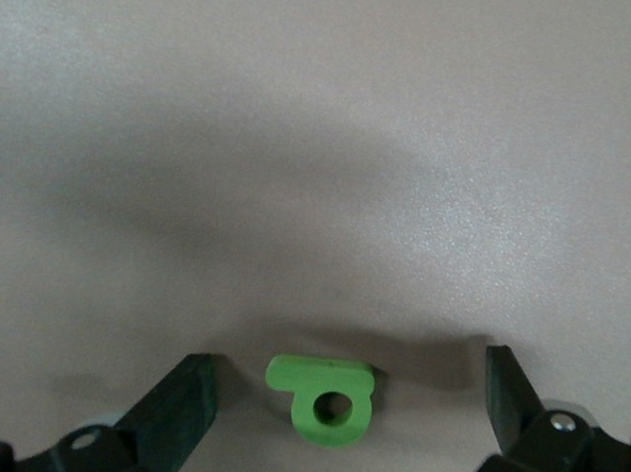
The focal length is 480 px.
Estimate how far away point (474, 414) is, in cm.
15.2
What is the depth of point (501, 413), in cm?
12.8
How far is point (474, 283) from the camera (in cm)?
15.3
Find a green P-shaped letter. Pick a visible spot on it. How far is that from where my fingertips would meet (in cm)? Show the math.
Where the fingertips would meet: at (350, 357), depth ≈ 16.4 cm
Green P-shaped letter: at (314, 379), depth ≈ 14.0 cm
Ahead = object depth − fingertip depth = 14.0 − 16.4 = -2.4 cm
Right of the fingertips ≈ -0.9 cm
Down from the fingertips ≈ -0.2 cm
Distance = √(ahead² + right² + down²) = √((-2.4)² + (-0.9)² + (-0.2)²) = 2.6 cm
